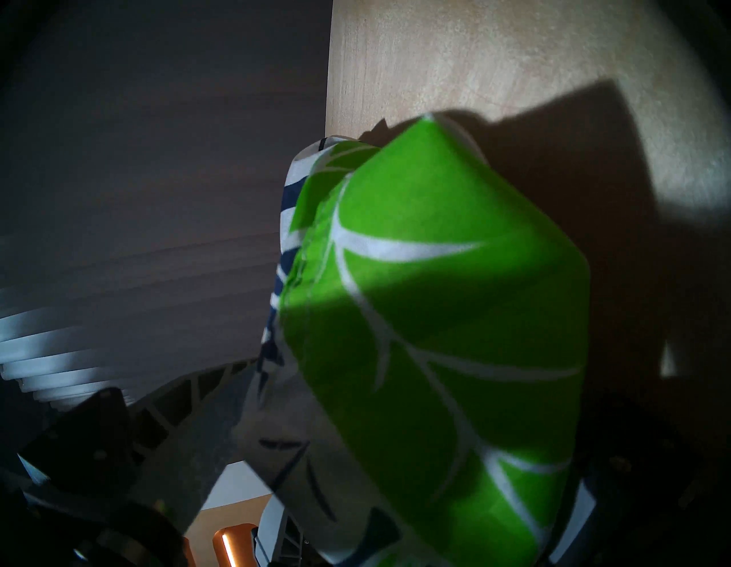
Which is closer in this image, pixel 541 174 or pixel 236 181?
pixel 541 174

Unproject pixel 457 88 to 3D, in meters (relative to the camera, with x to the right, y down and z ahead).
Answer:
(0.033, -0.067, 0.088)

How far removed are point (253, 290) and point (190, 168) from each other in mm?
618

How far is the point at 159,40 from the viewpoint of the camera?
442 mm

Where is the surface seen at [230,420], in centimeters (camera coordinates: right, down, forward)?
(-4.1, 4.3, 8.1)

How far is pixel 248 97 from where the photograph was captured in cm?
63.2

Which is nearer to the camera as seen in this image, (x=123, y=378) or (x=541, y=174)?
(x=541, y=174)

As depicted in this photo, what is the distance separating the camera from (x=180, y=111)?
0.600 m

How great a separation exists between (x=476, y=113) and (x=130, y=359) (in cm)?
185.9

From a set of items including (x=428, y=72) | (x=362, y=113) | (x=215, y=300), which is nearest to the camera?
(x=428, y=72)

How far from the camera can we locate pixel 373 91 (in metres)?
0.144

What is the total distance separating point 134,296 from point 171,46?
93.7cm

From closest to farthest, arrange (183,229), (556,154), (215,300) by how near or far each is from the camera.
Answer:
1. (556,154)
2. (183,229)
3. (215,300)

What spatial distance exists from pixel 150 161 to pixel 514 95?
0.898m

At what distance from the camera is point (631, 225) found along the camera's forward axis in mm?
50

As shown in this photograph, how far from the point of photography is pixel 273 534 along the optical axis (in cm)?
14.1

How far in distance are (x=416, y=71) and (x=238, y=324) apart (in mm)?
1493

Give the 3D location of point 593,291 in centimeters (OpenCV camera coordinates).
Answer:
(5.8, 0.2, 6.2)

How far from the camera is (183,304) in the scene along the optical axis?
45.30 inches

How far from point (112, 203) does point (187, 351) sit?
99.9 centimetres

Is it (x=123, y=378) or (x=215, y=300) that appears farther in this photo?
(x=123, y=378)

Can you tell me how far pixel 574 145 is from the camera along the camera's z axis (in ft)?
0.189

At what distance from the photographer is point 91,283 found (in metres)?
0.881
